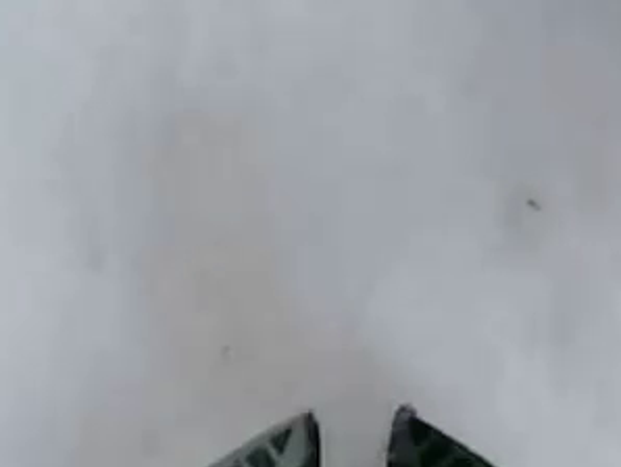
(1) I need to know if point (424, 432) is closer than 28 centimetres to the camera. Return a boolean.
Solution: true
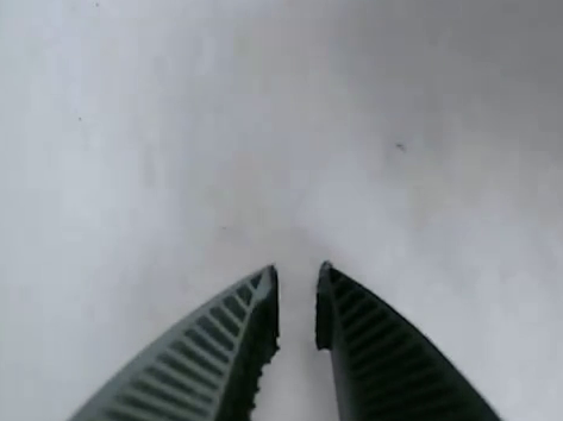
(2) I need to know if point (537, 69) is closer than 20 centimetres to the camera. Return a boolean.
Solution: true
